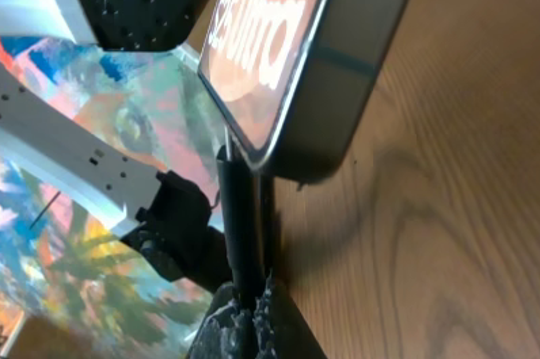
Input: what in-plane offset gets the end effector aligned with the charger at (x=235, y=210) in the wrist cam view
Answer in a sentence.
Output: Lining the jaws up with the charger at (x=235, y=210) requires a translation of 0.0 inches to the left and 1.0 inches up.
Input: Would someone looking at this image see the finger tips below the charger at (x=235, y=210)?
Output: Yes.
